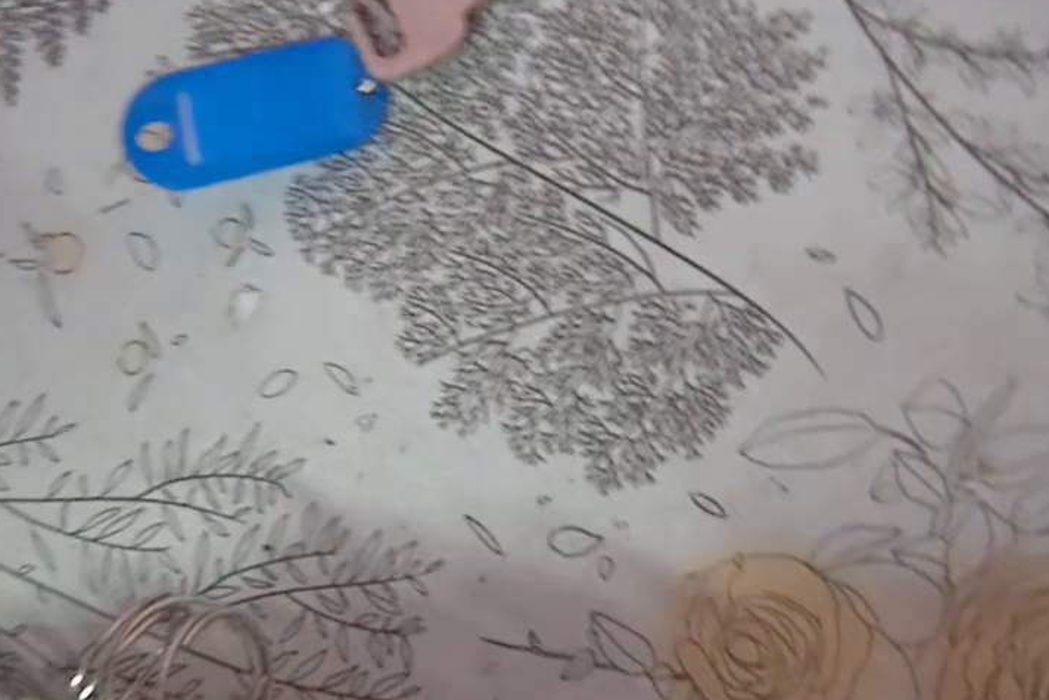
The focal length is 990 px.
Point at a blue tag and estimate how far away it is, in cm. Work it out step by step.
Position in the image: (267, 109)
Edges: (123, 143), (377, 84)
Size in the image = sqrt((377 - 123)^2 + (143 - 84)^2) = 261 px
True size ≈ 4.7 cm
Distance = focal length * true size / size in the image = 990 * 4.7 / 261 = 17.8 cm
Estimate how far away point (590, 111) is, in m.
0.174
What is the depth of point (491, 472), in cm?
16.8
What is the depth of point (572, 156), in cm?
17.3
